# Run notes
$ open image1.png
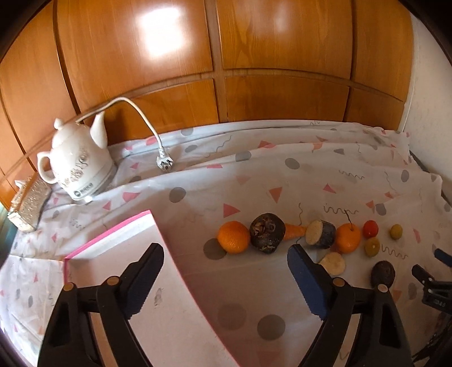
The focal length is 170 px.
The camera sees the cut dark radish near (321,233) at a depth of 178 millimetres.
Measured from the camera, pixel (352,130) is 397 millimetres away.
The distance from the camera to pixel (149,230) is 233 millimetres.
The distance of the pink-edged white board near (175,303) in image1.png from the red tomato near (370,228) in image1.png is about 282 millimetres.
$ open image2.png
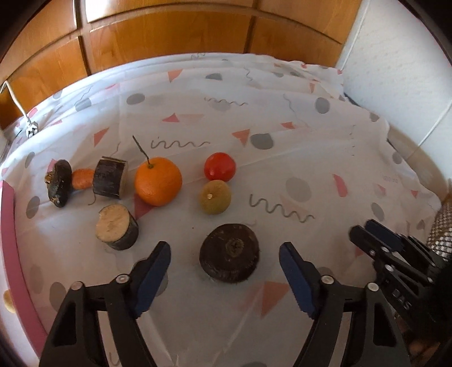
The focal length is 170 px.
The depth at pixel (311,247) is 140 millimetres.
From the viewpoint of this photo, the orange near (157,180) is 124 millimetres away.
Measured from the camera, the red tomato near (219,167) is 149 millimetres away.
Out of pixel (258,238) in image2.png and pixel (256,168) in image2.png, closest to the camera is pixel (258,238) in image2.png.
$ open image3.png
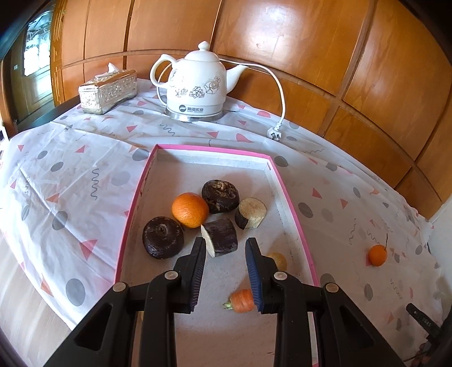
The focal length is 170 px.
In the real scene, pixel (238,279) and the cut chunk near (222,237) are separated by 51 millimetres, point to point.
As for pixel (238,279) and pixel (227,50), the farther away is pixel (227,50).
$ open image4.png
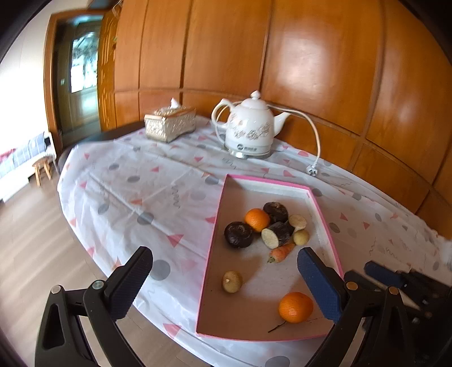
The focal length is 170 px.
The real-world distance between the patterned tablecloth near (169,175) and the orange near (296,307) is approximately 354 millimetres.
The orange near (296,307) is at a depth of 146 millimetres.
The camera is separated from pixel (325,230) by 255 millimetres.
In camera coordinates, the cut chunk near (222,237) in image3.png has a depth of 155 millimetres.
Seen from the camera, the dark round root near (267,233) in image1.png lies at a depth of 192 millimetres.
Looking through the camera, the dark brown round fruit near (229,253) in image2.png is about 112 millimetres away.
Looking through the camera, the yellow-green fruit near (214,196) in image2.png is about 135 millimetres away.
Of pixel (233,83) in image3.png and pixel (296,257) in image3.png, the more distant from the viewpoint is pixel (233,83) in image3.png.
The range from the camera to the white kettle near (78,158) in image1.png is 247 millimetres.
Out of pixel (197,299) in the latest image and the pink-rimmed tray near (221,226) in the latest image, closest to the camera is pixel (197,299) in the latest image.
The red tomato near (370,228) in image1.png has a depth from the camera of 186 millimetres.
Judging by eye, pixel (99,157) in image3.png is 240 millimetres from the camera.
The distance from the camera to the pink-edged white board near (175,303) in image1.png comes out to 164 millimetres.
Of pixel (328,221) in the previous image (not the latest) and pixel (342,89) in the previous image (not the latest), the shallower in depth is pixel (328,221) in the previous image (not the latest).
